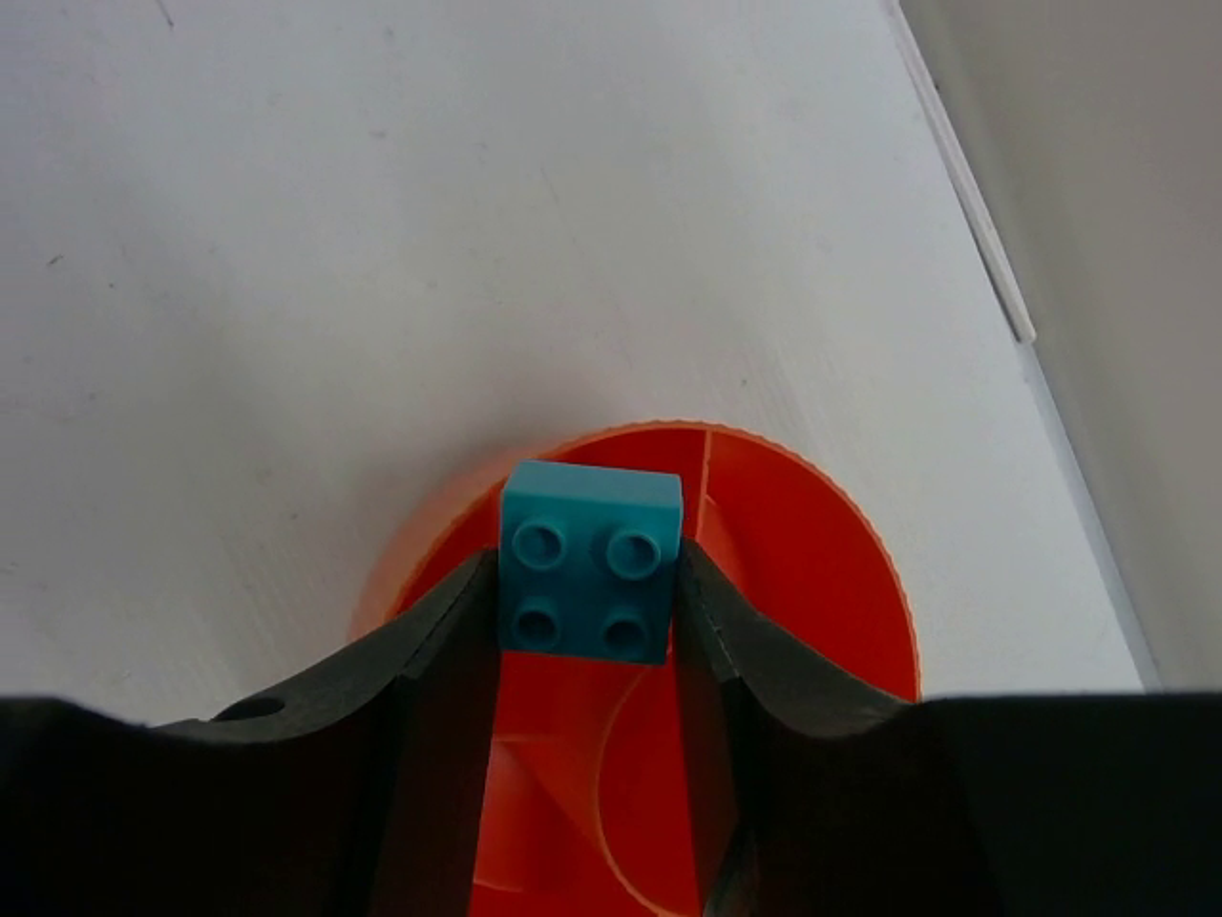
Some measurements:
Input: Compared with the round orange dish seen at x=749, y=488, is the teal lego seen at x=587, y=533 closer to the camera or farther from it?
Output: Closer.
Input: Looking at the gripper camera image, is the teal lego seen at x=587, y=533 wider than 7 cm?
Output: No.
